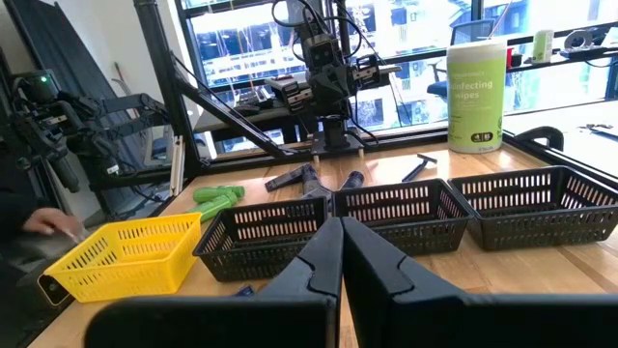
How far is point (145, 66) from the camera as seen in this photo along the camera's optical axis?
9.869ft

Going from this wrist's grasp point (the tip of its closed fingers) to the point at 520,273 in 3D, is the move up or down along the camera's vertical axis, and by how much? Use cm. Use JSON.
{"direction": "down", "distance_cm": 8.2}

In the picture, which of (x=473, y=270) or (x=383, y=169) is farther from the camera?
(x=383, y=169)

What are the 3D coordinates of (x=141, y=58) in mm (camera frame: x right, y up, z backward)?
(-1671, 1114, -2987)

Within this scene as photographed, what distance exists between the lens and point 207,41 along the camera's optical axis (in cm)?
340.5

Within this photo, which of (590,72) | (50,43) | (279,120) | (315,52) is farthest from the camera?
(590,72)

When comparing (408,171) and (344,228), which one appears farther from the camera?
(408,171)

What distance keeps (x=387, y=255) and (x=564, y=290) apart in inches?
12.40

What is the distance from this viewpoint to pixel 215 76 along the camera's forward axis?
353.5 centimetres

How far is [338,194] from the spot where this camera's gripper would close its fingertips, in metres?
0.33

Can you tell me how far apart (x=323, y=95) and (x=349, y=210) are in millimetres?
220

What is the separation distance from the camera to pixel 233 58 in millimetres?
3447

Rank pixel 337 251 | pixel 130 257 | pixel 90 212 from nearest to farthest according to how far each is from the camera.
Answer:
pixel 337 251 < pixel 130 257 < pixel 90 212

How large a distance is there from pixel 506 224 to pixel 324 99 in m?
0.35

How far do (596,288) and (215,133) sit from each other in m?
0.96

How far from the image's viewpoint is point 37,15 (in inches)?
89.32

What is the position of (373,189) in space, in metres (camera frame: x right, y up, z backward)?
(0.080, -0.021, -0.435)

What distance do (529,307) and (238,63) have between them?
3.75 metres

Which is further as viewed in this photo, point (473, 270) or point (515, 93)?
point (515, 93)

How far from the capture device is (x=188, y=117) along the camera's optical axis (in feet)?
2.40

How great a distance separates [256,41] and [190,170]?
9.833 feet

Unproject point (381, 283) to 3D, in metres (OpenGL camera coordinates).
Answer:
(0.013, -0.022, -0.063)

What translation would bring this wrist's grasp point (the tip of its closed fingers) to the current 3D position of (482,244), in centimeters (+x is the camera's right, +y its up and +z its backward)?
(17.5, -5.9, -23.8)

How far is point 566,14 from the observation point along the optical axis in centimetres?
315.8

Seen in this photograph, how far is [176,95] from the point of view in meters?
0.70

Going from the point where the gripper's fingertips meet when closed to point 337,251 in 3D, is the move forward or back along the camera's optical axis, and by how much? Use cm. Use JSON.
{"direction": "back", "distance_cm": 3.2}

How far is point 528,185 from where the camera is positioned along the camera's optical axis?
1.358 ft
